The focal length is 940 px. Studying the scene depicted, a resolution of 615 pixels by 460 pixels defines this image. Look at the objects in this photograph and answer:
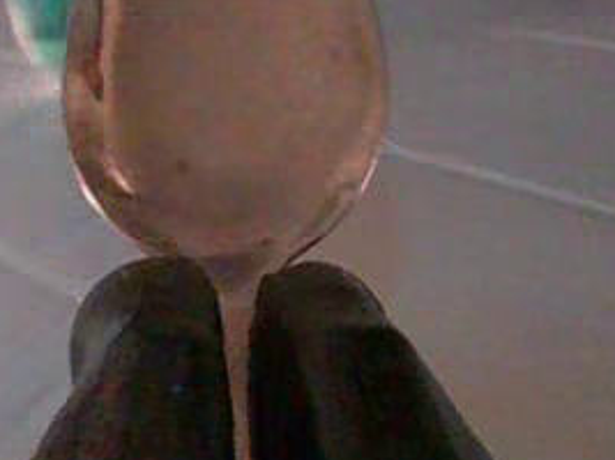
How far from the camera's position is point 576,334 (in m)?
0.190

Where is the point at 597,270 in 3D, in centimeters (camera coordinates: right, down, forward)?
(6.0, 0.9, 20.9)

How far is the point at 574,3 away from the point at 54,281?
0.226m

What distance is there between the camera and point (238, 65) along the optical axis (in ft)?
0.405

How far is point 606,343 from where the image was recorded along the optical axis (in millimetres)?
188

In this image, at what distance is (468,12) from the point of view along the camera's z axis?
1.145ft

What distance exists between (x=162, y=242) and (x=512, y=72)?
0.201 m

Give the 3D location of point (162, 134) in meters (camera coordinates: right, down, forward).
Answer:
(-0.019, -0.013, 0.122)

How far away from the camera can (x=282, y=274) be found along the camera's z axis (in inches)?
3.86

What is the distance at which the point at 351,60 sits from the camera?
12.8cm

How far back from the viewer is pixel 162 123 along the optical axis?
122mm

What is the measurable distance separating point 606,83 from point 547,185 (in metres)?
0.064

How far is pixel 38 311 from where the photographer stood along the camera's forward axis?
19.9cm

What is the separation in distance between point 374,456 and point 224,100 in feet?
0.221

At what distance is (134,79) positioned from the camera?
12.1cm

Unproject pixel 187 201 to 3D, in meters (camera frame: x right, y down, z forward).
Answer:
(-0.016, -0.004, 0.123)
